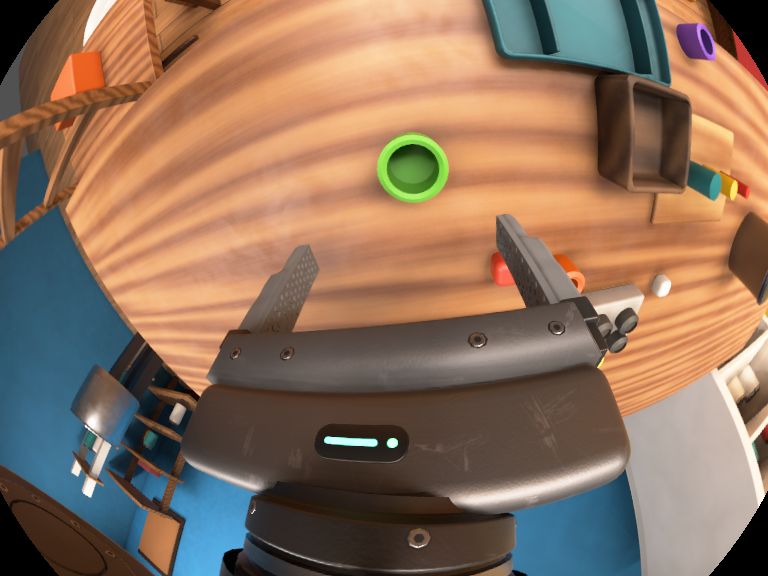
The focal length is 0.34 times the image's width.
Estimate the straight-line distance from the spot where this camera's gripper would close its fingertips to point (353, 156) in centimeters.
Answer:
8.5

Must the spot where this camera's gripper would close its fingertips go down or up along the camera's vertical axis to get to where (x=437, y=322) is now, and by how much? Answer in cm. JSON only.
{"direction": "down", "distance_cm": 3.5}

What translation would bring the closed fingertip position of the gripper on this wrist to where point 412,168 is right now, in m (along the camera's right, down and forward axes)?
(0.011, -0.062, 0.030)

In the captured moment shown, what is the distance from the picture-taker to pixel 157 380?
2.24 m

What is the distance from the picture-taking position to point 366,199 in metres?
0.20

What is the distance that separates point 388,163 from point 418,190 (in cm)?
2.9

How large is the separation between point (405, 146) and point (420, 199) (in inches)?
1.77

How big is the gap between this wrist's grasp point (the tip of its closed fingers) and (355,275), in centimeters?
10.4

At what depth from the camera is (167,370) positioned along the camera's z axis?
2.41 m

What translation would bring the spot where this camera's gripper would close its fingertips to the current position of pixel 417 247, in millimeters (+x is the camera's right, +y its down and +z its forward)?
(19, -9, 73)

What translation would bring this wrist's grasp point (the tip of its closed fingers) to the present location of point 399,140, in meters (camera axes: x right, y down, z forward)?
(-0.001, -0.064, -0.007)

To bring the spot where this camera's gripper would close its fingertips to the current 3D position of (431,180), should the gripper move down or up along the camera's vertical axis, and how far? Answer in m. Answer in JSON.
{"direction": "up", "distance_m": 0.049}

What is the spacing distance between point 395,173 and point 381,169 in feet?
0.11

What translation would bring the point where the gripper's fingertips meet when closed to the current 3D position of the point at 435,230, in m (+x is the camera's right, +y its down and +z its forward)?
(0.033, -0.021, 0.062)

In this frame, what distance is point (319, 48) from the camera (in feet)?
0.42

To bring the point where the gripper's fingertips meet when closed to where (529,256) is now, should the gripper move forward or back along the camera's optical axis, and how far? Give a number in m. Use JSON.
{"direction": "back", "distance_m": 0.052}

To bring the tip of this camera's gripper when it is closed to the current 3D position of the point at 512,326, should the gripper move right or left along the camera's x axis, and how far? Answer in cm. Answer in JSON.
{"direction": "right", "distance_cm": 2.1}

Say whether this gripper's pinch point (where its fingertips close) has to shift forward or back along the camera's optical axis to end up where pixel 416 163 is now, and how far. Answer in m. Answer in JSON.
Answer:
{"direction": "forward", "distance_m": 0.028}

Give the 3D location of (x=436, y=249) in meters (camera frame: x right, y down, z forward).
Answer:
(0.046, -0.033, 0.223)

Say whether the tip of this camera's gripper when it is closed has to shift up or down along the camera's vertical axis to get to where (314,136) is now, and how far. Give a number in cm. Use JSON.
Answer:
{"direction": "up", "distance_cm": 8.8}
